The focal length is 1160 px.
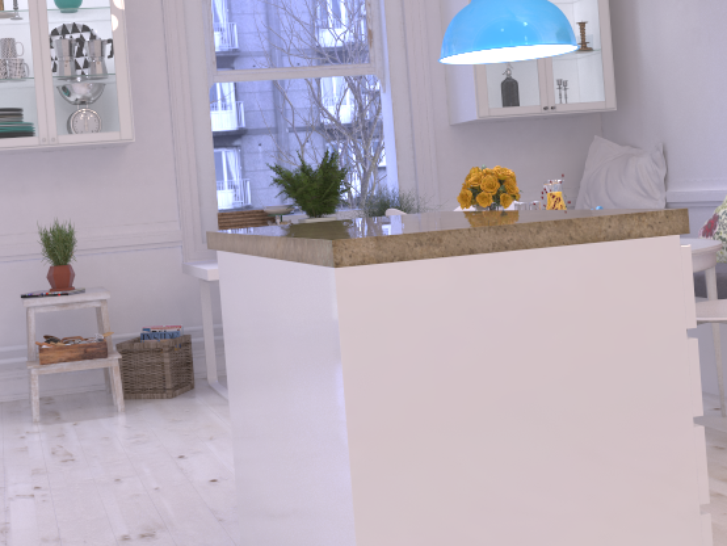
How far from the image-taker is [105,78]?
18.1ft

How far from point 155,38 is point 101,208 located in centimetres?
93

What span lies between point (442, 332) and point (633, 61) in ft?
15.8

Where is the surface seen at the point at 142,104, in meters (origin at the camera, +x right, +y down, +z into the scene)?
(-1.15, -0.88, 5.97)

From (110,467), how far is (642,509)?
2.51 metres

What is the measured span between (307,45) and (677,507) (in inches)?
184

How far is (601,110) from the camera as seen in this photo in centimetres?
635

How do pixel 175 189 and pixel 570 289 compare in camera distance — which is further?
pixel 175 189

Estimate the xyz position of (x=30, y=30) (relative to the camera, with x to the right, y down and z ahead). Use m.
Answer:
(-1.58, -1.15, 5.40)

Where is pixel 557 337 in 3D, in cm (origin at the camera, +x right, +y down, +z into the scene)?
(33, 11, 201)

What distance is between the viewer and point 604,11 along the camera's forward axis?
6.31m

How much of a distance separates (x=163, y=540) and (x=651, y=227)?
1.77 metres

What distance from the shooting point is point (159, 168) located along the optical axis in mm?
6015

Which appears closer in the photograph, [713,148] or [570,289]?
[570,289]

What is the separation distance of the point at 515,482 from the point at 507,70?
4.43 meters

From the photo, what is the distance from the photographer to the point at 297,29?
6.35 meters

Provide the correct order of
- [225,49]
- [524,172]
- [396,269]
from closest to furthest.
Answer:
[396,269], [225,49], [524,172]

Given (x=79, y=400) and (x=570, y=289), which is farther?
(x=79, y=400)

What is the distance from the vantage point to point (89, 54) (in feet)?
18.0

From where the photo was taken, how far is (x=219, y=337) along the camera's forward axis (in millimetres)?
6085

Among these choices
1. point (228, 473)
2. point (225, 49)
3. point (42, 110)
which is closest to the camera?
point (228, 473)

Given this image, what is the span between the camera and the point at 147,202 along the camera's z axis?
6002mm

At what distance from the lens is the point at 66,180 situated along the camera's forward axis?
19.3 feet
